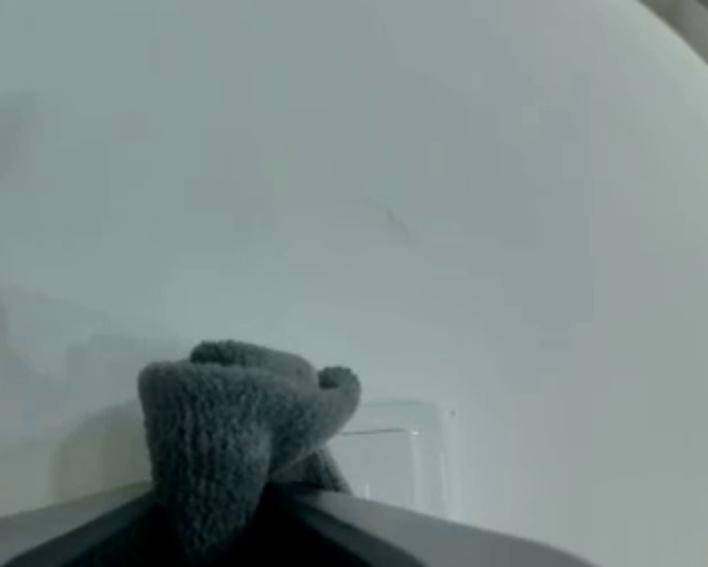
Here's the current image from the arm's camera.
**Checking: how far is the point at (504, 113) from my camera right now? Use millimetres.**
about 271 millimetres

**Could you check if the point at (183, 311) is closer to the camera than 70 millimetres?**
no

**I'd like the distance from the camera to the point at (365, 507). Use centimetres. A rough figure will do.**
about 8 centimetres

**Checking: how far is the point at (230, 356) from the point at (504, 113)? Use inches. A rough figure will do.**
about 11 inches

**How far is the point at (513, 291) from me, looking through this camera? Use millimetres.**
about 189 millimetres

